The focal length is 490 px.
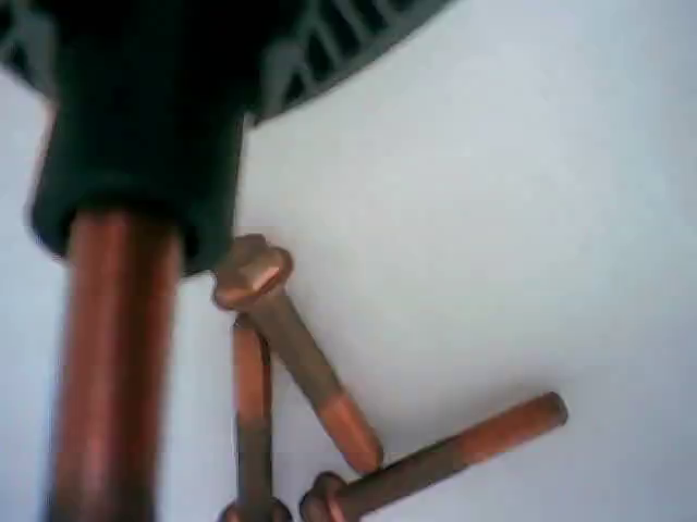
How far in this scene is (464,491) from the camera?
7.99 inches

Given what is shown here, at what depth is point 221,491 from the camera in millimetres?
196

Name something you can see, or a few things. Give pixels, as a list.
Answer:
- sleeve (137, 141)
